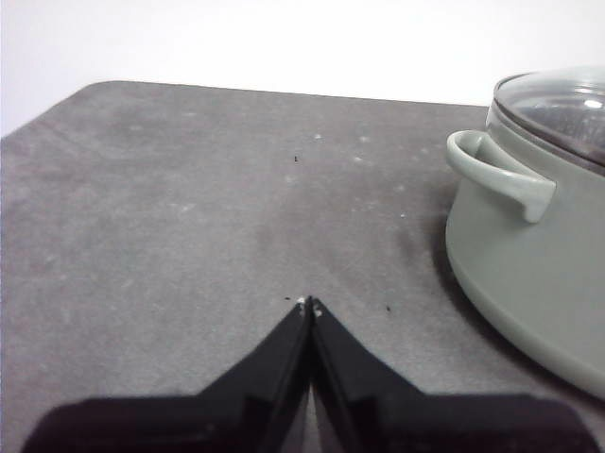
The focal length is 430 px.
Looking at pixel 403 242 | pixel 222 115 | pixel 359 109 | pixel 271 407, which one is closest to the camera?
pixel 271 407

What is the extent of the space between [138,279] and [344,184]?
240mm

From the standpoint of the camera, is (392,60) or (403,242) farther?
(392,60)

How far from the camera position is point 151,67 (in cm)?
73.2

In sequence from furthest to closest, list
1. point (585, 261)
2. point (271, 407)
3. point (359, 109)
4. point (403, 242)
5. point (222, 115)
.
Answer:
point (359, 109) → point (222, 115) → point (403, 242) → point (585, 261) → point (271, 407)

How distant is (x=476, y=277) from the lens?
0.909ft

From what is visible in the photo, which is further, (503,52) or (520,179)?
(503,52)

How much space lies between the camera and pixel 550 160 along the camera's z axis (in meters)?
0.220

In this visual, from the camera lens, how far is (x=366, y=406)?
6.2 centimetres

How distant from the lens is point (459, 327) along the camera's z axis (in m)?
0.298

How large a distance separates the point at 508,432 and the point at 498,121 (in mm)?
246

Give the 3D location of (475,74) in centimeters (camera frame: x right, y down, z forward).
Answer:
(28.5, -26.4, 74.3)

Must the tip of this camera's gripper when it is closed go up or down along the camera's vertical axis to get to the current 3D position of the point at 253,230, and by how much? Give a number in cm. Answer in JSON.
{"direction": "up", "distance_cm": 2.4}

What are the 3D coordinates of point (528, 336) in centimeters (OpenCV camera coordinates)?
(12.6, 6.3, 24.9)

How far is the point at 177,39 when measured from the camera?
709 millimetres

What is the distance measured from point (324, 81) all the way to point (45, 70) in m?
0.474

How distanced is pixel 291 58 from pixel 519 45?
379mm

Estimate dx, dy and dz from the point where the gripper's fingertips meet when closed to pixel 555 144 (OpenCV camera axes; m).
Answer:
(0.124, -0.069, 0.086)

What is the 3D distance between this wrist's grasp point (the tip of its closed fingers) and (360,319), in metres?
0.171

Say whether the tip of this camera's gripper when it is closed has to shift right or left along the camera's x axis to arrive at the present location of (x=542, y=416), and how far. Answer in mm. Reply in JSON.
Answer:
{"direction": "right", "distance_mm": 29}

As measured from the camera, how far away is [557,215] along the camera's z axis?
8.66 inches

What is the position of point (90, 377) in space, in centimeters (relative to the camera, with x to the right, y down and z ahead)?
(-12.4, 8.5, 24.3)

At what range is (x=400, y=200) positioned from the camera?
1.467ft

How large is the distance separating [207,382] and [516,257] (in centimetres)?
19.0

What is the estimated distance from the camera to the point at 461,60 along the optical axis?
73.0 cm

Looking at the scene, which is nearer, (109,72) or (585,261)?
(585,261)

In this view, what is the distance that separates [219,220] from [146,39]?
18.80 inches
